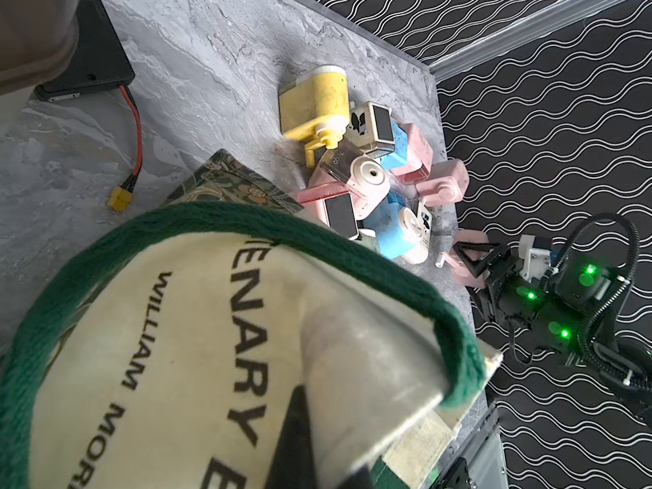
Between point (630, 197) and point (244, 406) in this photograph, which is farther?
point (630, 197)

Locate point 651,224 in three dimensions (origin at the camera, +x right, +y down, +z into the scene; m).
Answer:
(0.576, -0.036, 0.614)

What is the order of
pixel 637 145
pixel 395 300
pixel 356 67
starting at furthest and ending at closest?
pixel 637 145
pixel 356 67
pixel 395 300

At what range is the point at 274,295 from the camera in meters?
0.109

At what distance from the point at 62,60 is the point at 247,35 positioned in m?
0.304

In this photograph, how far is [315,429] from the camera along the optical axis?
7.9cm

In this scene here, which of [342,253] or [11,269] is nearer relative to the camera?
[342,253]

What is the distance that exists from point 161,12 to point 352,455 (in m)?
0.392

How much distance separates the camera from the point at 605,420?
0.683m

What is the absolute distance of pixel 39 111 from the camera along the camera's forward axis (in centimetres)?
25.0

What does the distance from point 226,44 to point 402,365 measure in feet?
1.298

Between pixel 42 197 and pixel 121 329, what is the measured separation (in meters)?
0.190

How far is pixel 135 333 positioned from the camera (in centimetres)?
12.3

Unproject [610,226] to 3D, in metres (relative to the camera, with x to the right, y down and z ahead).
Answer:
(0.533, -0.033, 0.651)

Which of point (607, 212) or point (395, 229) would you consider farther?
point (607, 212)

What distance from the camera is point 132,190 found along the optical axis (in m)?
0.291

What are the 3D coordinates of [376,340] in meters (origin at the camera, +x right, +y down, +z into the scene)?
(0.013, 0.023, 0.092)

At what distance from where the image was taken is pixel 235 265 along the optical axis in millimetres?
118

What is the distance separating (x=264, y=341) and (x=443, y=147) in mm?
827

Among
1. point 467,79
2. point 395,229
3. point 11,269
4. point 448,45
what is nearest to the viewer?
point 11,269

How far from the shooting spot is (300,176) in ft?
1.432

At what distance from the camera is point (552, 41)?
0.682 metres

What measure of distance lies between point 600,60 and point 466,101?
0.838ft
